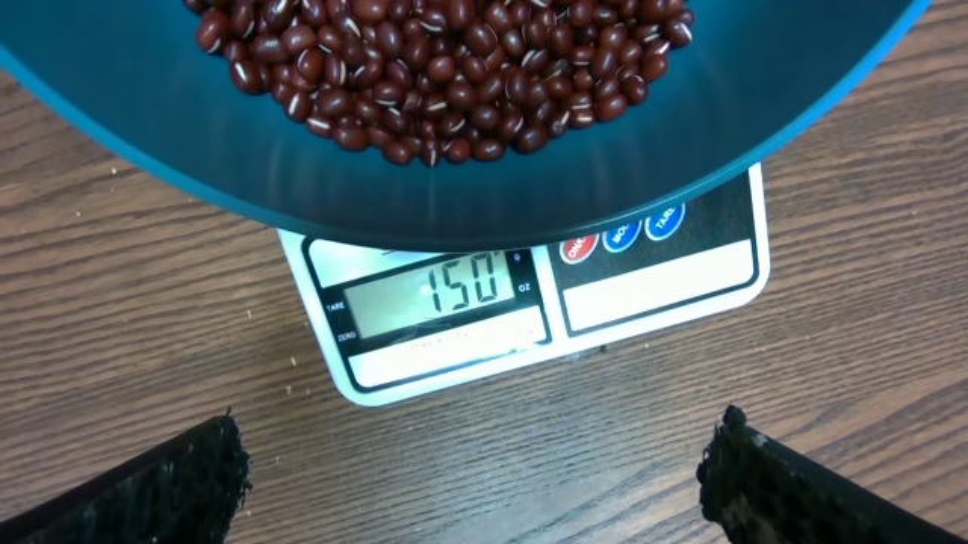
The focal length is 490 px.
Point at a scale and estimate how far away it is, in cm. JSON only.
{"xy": [431, 319], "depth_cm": 16.1}
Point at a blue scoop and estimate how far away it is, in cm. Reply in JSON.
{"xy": [106, 55], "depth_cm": 8.2}
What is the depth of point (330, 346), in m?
0.160
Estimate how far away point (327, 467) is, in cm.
18.3
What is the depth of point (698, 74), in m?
0.111
